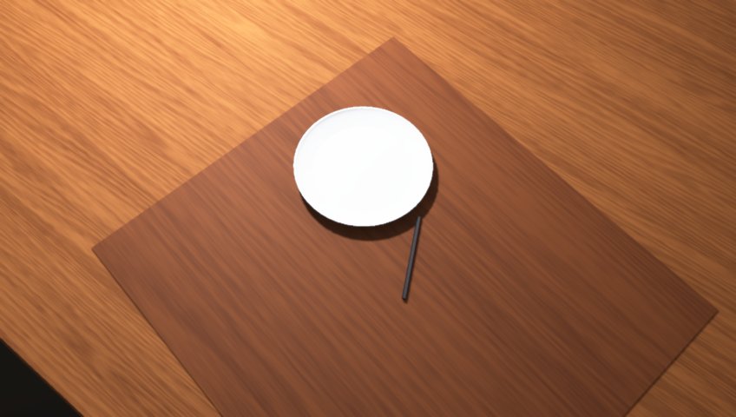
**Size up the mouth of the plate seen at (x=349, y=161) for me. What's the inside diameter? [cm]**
13.4 cm.

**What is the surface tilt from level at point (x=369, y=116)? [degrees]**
27 degrees.

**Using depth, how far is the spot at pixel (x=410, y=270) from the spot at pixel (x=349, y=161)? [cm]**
13.1 cm.

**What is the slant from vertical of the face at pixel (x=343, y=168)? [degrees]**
90 degrees.

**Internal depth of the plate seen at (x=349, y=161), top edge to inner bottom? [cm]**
0.9 cm.

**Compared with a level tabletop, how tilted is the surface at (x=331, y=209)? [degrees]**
24 degrees.

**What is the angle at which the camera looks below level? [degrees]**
63 degrees.

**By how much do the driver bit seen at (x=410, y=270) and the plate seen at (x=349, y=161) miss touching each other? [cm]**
1.1 cm.

